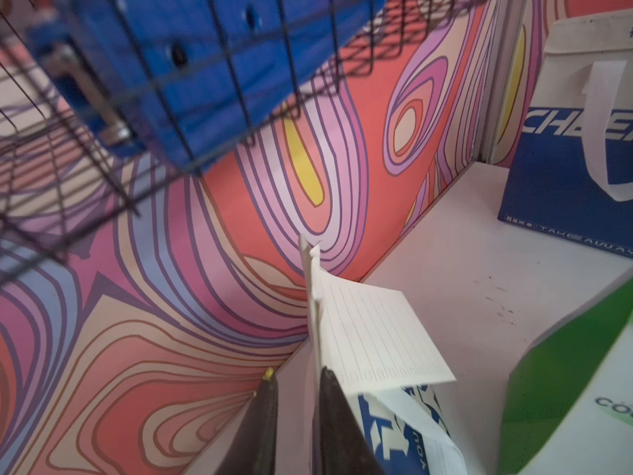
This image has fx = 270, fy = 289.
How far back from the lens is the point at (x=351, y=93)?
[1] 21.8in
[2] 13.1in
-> 2
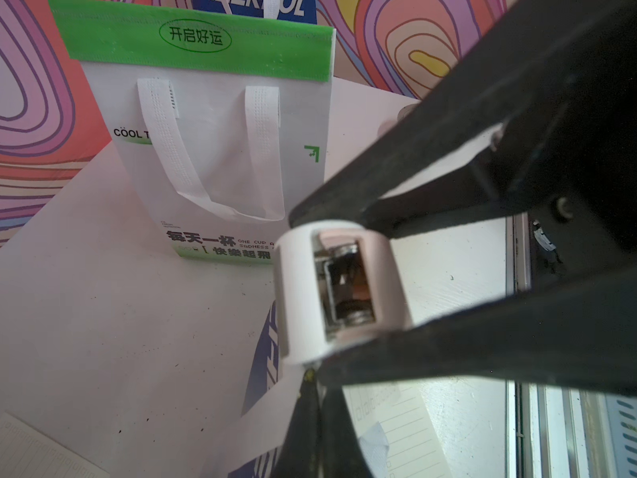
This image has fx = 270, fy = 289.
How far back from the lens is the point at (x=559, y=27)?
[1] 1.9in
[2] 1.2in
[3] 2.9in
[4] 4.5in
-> 1
